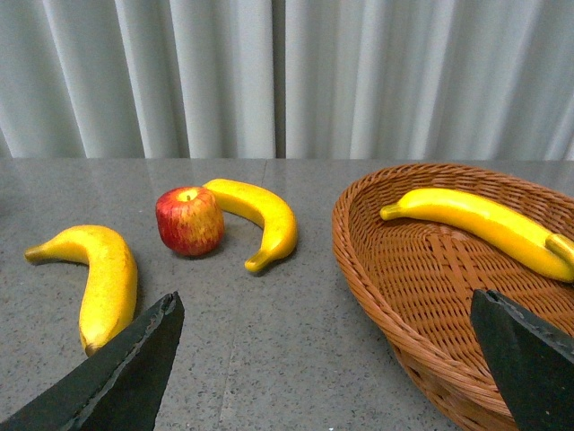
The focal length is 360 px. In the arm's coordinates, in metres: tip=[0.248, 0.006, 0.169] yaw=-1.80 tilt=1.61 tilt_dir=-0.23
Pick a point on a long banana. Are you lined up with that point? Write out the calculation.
Long banana: at (543, 250)
Spot straight below the gripper: below the picture
Offset right in the picture ≈ 0.224 m
Offset up in the picture ≈ 0.196 m
Picture right, in the arm's axes = (cos(yaw), sin(yaw)) = (cos(-1.80), sin(-1.80)) = (-0.227, -0.974)
Picture up, in the arm's axes = (-sin(yaw), cos(yaw)) = (0.974, -0.227)
Move = offset right × picture right + offset up × picture up = 0.224 × (-0.227, -0.974) + 0.196 × (0.974, -0.227) = (0.140, -0.263) m
New position = tip + move = (0.248, 0.006) + (0.140, -0.263) = (0.388, -0.257) m
Distance to move = √(0.140² + (-0.263)²) = 0.298 m
Lined up (within 0.02 m)? 0.298 ≥ 0.02, so no
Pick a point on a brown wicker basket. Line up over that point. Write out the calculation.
Brown wicker basket: at (413, 273)
Spot straight below the gripper: below the picture
Offset right in the picture ≈ 0.110 m
Offset up in the picture ≈ 0.199 m
Picture right, in the arm's axes = (cos(yaw), sin(yaw)) = (cos(-1.80), sin(-1.80)) = (-0.227, -0.974)
Picture up, in the arm's axes = (-sin(yaw), cos(yaw)) = (0.974, -0.227)
Move = offset right × picture right + offset up × picture up = 0.110 × (-0.227, -0.974) + 0.199 × (0.974, -0.227) = (0.169, -0.152) m
New position = tip + move = (0.248, 0.006) + (0.169, -0.152) = (0.417, -0.146) m
Distance to move = √(0.169² + (-0.152)²) = 0.227 m
Lined up before the move (within 0.02 m)? 0.227 ≥ 0.02, so no
